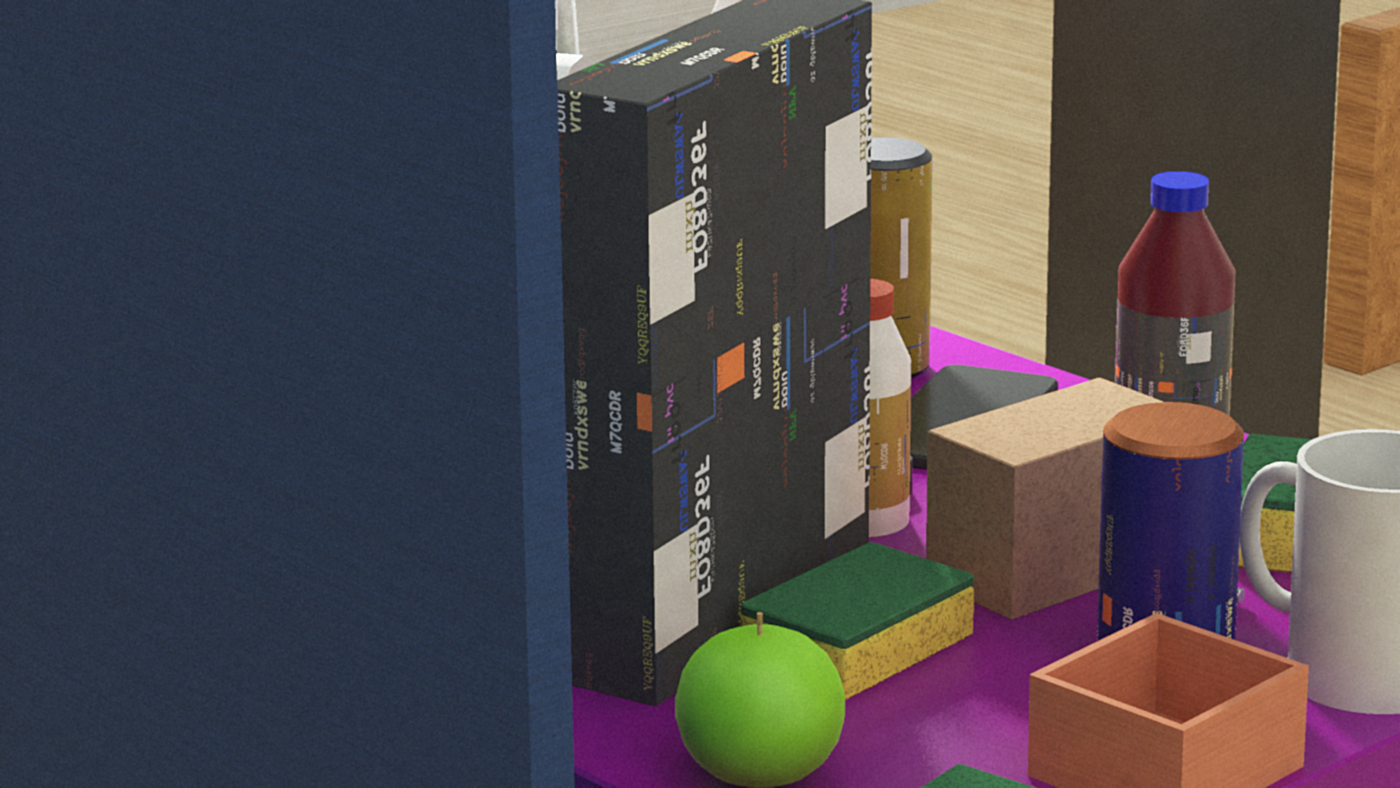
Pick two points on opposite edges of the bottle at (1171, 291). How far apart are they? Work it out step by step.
Physical size ≈ 6.0 cm
Opposite edges: (1118, 290), (1233, 294)
Apparent size = √((1233 − 1118)² + (294 − 290)²) = 115 px
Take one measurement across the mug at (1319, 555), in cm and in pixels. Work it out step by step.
Physical size ≈ 12.5 cm
Opposite edges: (1319, 437), (1319, 702)
Apparent size = 702 − 437 = 265 px
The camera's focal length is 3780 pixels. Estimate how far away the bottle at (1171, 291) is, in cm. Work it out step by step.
Depth = focal length × physical size ÷ apparent size = 3780 × 6.0 ÷ 115 = 197.2 cm
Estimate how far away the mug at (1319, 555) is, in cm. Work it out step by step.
Depth = focal length × physical size ÷ apparent size = 3780 × 12.5 ÷ 265 = 178.3 cm
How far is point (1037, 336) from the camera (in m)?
4.439
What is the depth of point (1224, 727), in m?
1.656
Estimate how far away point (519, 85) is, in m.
1.267
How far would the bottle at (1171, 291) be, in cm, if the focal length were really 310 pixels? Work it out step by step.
Depth = focal length × physical size ÷ apparent size = 310 × 6.0 ÷ 115 = 16.2 cm
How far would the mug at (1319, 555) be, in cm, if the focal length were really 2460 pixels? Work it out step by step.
Depth = focal length × physical size ÷ apparent size = 2460 × 12.5 ÷ 265 = 116.0 cm
